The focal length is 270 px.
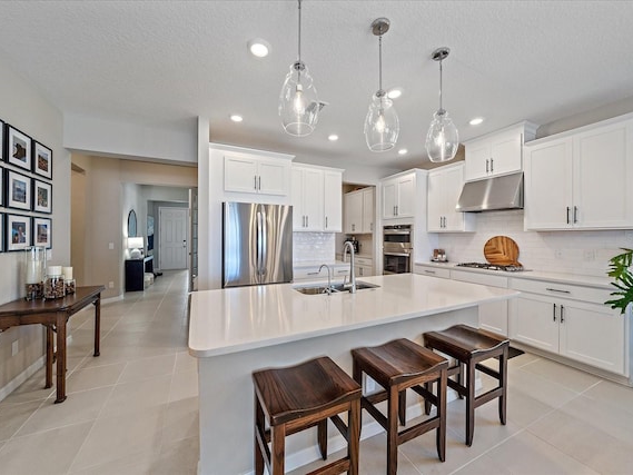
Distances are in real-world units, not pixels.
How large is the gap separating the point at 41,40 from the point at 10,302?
2.01 meters

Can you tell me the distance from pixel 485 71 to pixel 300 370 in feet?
8.87

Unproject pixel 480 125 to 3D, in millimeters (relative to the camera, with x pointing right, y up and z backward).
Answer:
(1993, 1373, -3355)

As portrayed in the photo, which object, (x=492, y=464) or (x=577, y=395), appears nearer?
(x=492, y=464)

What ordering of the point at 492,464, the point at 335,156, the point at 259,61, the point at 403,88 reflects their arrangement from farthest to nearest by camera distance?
the point at 335,156 → the point at 403,88 → the point at 259,61 → the point at 492,464

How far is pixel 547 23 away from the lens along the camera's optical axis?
5.83 feet

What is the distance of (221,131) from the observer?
3.63 m

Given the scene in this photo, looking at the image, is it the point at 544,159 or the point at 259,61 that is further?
the point at 544,159

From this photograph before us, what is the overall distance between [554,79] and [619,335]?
2301mm

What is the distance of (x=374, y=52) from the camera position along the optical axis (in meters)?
2.05

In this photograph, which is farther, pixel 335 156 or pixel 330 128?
pixel 335 156

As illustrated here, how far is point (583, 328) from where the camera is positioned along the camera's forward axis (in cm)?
261

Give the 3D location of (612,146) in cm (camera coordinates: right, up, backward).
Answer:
(280, 86, -262)

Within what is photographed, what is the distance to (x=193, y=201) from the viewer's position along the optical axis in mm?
4577

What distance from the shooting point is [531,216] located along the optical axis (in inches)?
126

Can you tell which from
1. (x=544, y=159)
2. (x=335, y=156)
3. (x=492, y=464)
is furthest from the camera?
(x=335, y=156)

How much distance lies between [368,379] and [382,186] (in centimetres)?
399

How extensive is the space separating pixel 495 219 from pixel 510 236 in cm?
30

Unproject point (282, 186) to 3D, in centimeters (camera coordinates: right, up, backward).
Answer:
(-48, 70, -373)

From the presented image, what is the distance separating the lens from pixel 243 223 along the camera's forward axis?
3.33 metres

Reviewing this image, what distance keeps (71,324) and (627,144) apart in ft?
22.3

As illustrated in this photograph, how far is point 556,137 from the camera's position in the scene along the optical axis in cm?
297

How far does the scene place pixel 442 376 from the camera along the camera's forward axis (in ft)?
5.11
